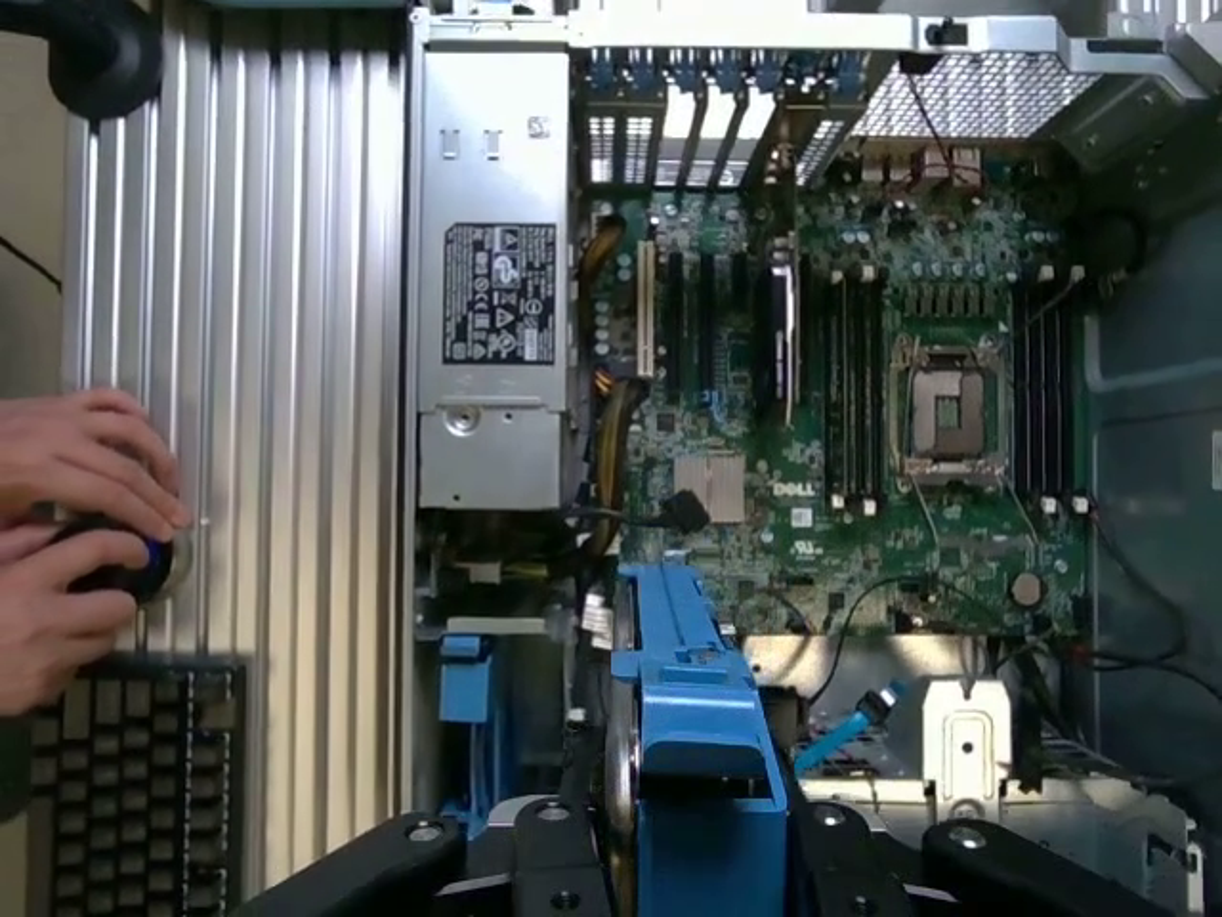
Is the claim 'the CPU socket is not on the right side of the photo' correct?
no
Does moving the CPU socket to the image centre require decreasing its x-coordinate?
yes
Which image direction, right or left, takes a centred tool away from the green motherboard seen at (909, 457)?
left
